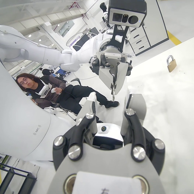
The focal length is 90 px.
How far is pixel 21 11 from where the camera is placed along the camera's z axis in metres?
3.004

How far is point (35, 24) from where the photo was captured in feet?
11.533

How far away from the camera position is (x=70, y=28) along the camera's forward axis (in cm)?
465.9

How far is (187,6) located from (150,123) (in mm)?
4151

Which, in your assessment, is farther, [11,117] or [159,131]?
[11,117]

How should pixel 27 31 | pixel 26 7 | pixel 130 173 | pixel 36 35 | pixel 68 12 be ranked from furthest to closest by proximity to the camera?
pixel 68 12
pixel 36 35
pixel 27 31
pixel 26 7
pixel 130 173

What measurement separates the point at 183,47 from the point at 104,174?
592mm

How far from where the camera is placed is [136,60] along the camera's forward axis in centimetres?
200.4

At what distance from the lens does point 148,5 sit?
4.399ft

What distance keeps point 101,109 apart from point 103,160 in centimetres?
164.1

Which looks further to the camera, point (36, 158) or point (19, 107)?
point (36, 158)

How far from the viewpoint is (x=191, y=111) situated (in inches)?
8.31

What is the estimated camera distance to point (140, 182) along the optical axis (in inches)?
1.67

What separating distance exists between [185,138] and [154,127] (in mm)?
78

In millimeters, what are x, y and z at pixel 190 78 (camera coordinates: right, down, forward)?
(324, -62, 261)

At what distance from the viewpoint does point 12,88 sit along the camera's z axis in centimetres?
30.5

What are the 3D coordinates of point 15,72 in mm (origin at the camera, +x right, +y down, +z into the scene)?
(-3496, -1037, 3744)

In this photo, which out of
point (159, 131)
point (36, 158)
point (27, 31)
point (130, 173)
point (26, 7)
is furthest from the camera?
point (27, 31)

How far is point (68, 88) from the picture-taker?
48.35 inches

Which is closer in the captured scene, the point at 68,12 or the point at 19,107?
the point at 19,107

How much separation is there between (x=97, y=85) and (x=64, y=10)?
16.524 feet

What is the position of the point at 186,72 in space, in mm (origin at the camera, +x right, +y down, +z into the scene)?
(338, -93, 283)

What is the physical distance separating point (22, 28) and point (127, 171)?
5137 mm
